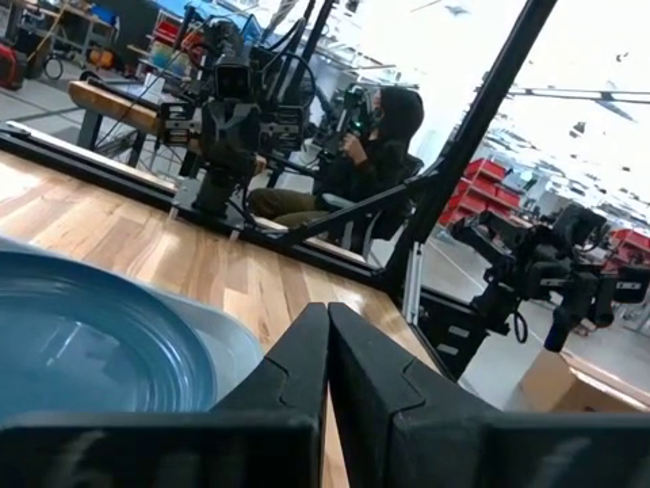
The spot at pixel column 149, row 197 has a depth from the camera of 71.4cm.
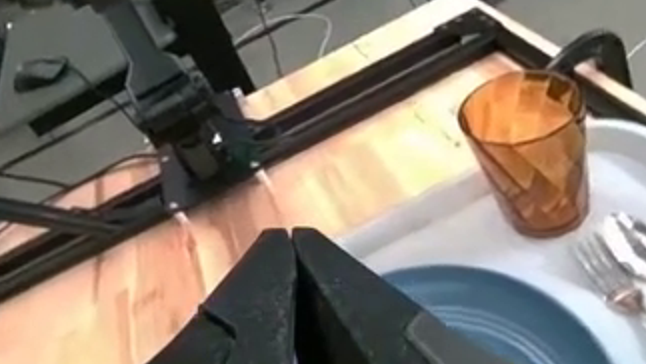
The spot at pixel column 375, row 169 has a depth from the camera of 70.6cm.
